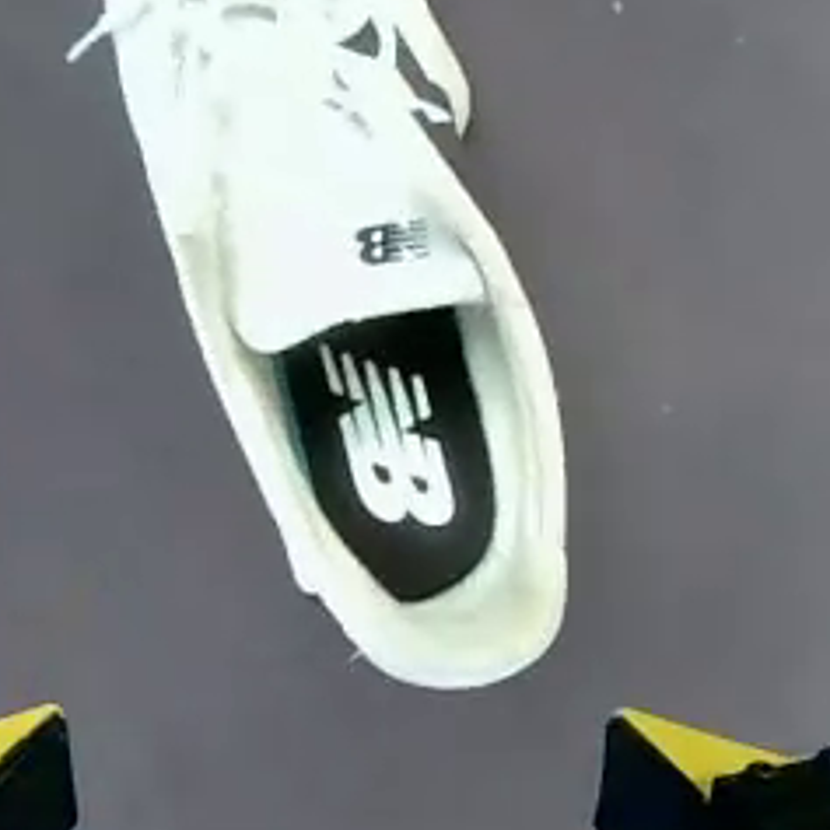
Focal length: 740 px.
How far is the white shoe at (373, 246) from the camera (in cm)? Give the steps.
Physical size ≈ 7.1 cm
Edges: (186, 308), (479, 212)
Apparent size = √((479 - 186)² + (308 - 212)²) = 308 px
Distance = focal length · physical size / apparent size = 740 · 7.1 / 308 = 17.1 cm
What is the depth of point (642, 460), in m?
0.26
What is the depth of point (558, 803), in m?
0.27
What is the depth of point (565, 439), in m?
0.26
